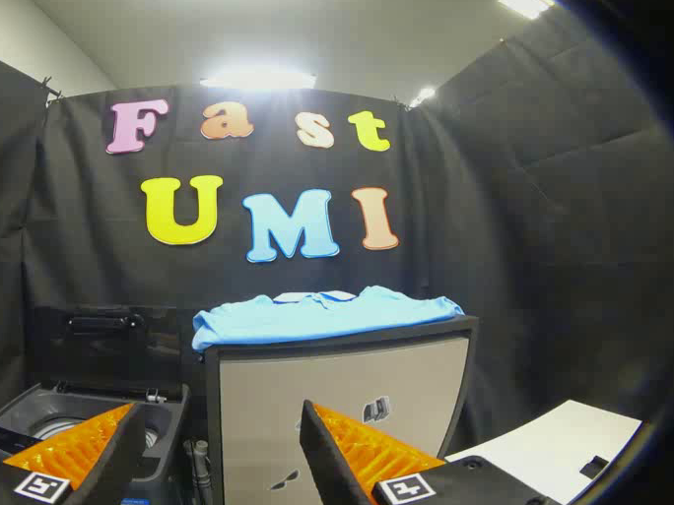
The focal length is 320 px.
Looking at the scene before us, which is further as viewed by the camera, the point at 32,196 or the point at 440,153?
the point at 440,153

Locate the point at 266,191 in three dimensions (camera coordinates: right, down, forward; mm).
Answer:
(-266, -280, 1235)

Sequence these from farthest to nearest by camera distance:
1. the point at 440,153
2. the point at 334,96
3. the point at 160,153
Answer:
1. the point at 334,96
2. the point at 440,153
3. the point at 160,153

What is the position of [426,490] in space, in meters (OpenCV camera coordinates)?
(0.034, 0.074, 0.065)

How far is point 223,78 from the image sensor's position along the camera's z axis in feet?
8.079

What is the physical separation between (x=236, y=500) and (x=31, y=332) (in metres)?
0.587

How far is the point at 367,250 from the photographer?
1.287m

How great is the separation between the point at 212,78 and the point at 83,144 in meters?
2.028

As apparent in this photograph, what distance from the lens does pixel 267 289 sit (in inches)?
45.87

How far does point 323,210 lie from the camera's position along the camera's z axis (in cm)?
127.1

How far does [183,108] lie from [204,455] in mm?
1514

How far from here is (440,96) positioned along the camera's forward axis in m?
1.269

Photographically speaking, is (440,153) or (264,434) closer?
(264,434)

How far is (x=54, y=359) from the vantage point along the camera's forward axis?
0.448 meters

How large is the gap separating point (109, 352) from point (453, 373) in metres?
0.640

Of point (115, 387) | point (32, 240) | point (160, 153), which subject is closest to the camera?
point (115, 387)

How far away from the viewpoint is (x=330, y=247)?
1.250 meters

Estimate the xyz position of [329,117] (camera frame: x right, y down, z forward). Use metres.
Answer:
(0.011, -0.729, 1.417)

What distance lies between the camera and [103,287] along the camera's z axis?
0.916 m

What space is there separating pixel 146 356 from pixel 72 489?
0.601 m

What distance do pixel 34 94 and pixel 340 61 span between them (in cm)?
246.7

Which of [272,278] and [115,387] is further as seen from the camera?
[272,278]

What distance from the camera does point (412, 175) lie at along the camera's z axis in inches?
54.92
